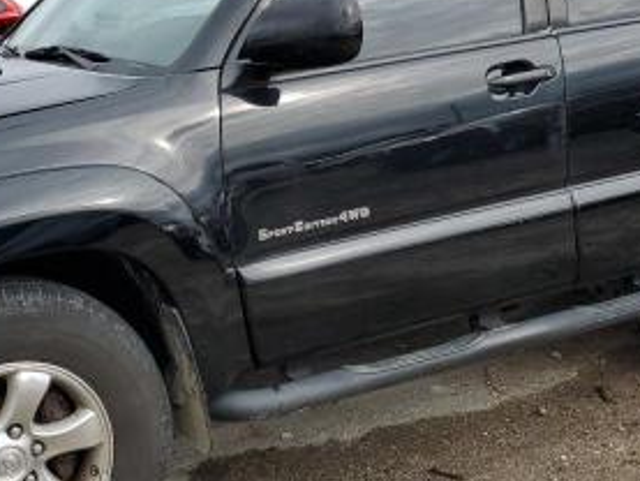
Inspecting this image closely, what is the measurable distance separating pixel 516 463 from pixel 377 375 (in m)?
0.71

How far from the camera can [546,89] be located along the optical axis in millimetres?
3431

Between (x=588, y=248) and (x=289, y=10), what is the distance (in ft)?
4.13

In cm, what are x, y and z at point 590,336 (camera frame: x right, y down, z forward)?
(107, 38, 483)

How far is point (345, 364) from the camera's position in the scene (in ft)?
10.8

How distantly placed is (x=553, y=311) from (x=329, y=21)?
1305 mm

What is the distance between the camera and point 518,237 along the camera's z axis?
3.42 metres

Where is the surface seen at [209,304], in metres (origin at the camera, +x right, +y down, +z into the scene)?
(-0.27, 0.16, 2.93)

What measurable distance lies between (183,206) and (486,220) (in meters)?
0.92

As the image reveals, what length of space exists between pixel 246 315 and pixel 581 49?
1321 millimetres

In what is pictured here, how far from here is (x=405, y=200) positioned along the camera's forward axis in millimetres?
3190

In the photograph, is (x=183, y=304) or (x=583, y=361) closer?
(x=183, y=304)

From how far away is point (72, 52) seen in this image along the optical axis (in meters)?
3.42

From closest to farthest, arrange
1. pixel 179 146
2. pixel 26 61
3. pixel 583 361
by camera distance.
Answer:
1. pixel 179 146
2. pixel 26 61
3. pixel 583 361

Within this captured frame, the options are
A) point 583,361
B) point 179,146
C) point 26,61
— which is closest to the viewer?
point 179,146

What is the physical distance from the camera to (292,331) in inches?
122

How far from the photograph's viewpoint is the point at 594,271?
3.67 metres

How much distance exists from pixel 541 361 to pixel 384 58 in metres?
1.76

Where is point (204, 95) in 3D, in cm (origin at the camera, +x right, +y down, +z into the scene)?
(-29, -36, 295)

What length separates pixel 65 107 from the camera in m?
2.84

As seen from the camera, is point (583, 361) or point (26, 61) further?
point (583, 361)

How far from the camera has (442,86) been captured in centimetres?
325

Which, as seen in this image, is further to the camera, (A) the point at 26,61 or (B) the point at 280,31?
(A) the point at 26,61
